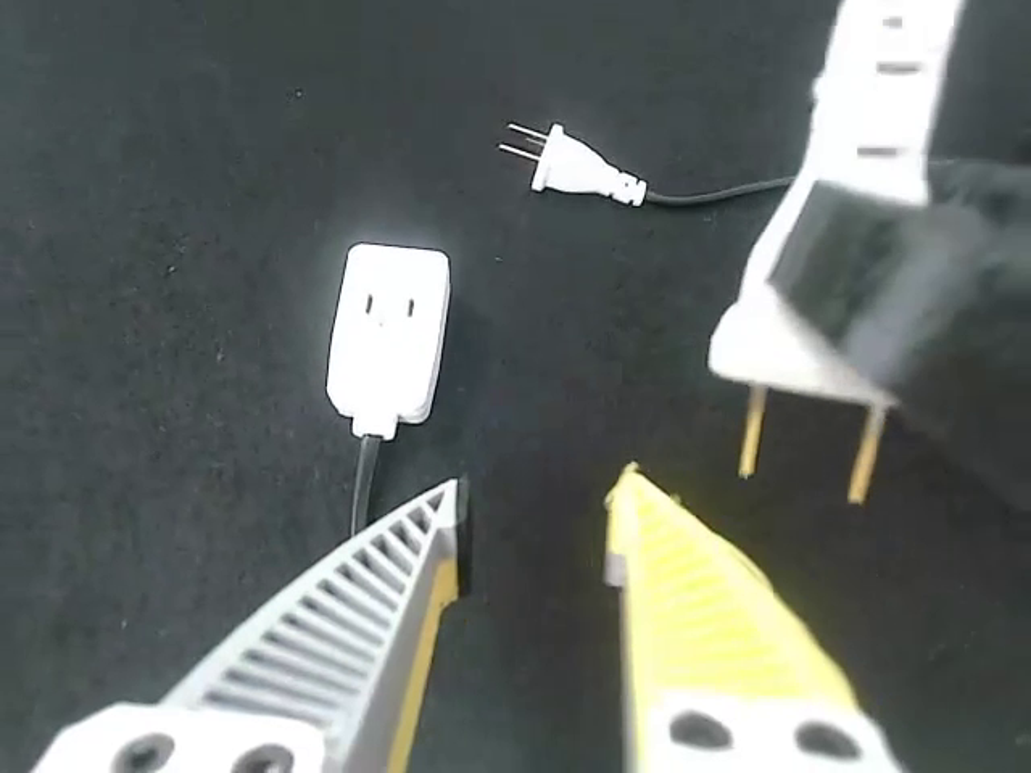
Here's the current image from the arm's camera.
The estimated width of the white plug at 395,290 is 3.2 centimetres.
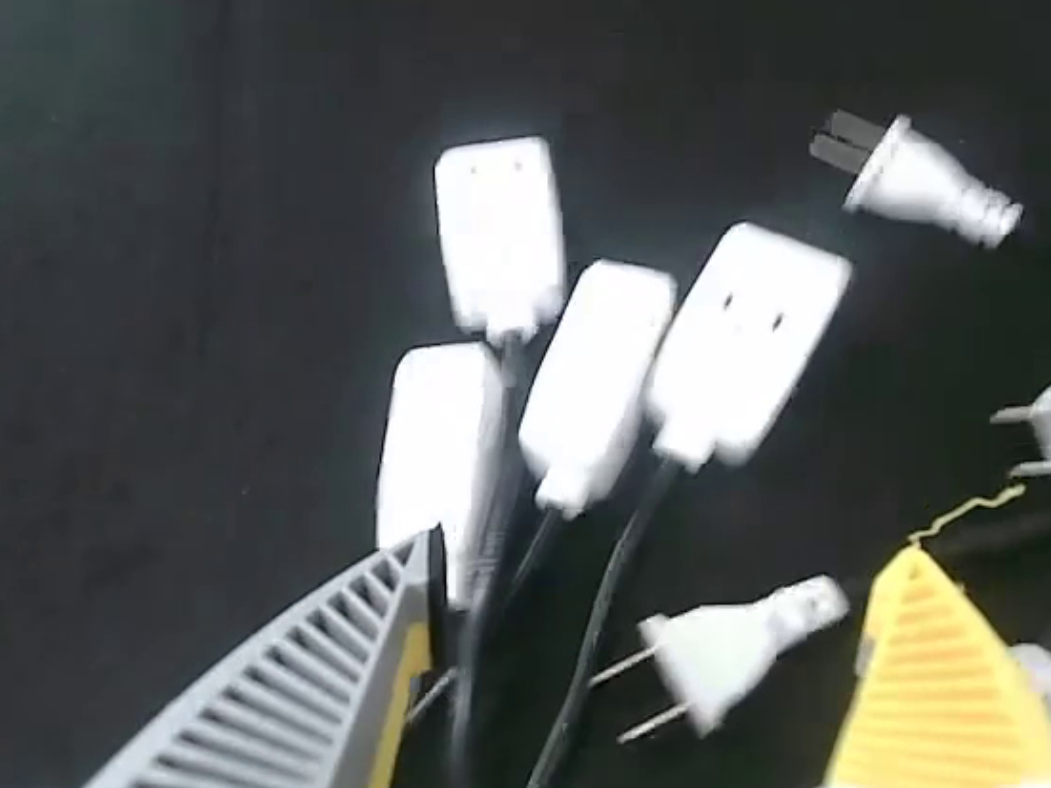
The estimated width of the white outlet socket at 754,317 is 3.1 centimetres.
